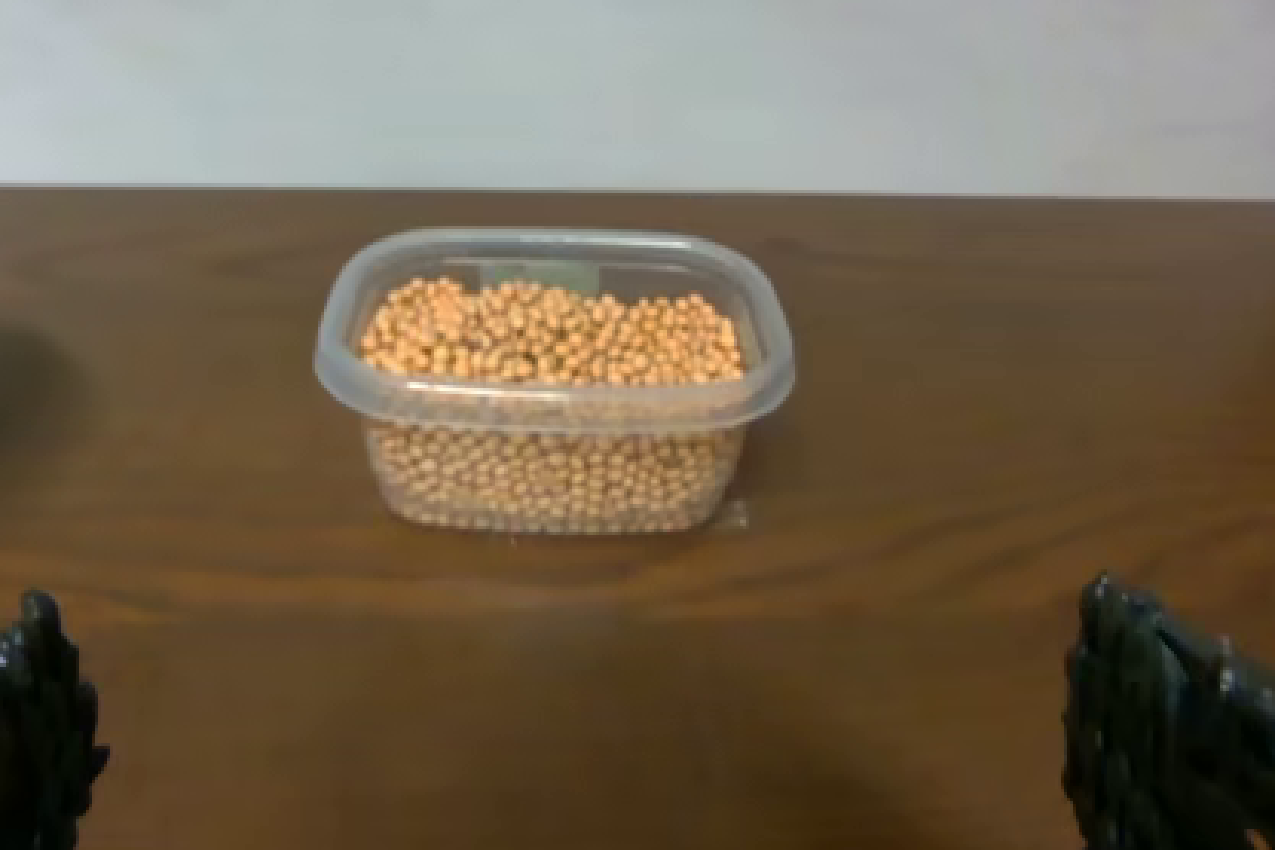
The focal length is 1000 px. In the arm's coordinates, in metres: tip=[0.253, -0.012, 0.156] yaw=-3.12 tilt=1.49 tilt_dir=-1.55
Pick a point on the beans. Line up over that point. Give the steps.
Beans: at (554, 337)
Where the gripper would land: below the picture
Offset right in the picture ≈ -0.002 m
Offset up in the picture ≈ 0.251 m
Picture right, in the arm's axes = (cos(yaw), sin(yaw)) = (cos(-3.12), sin(-3.12)) = (-1.000, -0.022)
Picture up, in the arm's axes = (-sin(yaw), cos(yaw)) = (0.022, -1.000)
Move = offset right × picture right + offset up × picture up = -0.002 × (-1.000, -0.022) + 0.251 × (0.022, -1.000) = (0.008, -0.251) m
Target = tip + move = (0.253, -0.012) + (0.008, -0.251) = (0.261, -0.263) m
Length of the move = √(0.008² + (-0.251)²) = 0.251 m
Already lined up (within 0.02 m)? 0.251 ≥ 0.02, so no
